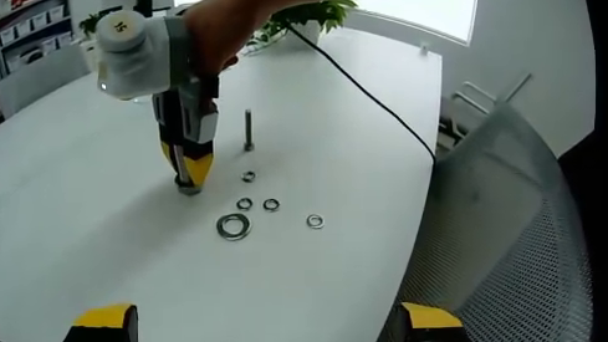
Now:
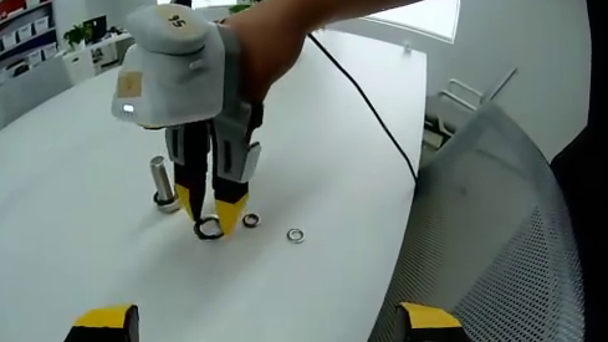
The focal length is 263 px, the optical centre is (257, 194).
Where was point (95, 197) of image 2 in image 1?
[108, 181]
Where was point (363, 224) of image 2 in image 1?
[376, 219]
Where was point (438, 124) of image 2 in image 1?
[451, 126]
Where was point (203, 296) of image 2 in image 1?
[214, 283]
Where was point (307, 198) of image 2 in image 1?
[321, 191]
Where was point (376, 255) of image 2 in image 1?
[387, 250]
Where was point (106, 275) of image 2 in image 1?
[116, 259]
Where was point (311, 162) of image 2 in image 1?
[326, 156]
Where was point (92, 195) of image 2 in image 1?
[105, 180]
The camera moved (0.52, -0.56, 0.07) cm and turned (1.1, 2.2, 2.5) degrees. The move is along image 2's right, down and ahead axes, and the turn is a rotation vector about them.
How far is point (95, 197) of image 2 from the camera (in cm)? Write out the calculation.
In image 1: (108, 181)
Lens distortion: too large to triangulate
Estimated depth ≈ 32.2 cm
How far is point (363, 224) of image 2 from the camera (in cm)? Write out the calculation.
In image 1: (376, 219)
Lens distortion: too large to triangulate
Estimated depth ≈ 28.5 cm
